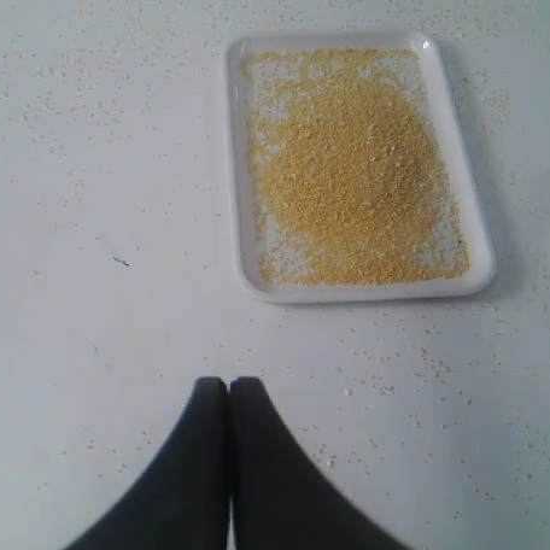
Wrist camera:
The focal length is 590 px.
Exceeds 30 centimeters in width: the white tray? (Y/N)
N
